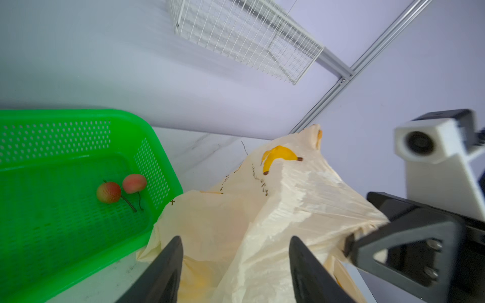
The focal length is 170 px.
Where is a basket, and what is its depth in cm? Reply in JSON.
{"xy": [64, 235], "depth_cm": 27.7}
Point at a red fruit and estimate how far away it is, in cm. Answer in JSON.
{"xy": [135, 181], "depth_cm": 34.9}
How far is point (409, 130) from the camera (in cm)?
14.7
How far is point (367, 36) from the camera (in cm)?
57.7
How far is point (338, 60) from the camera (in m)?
0.574
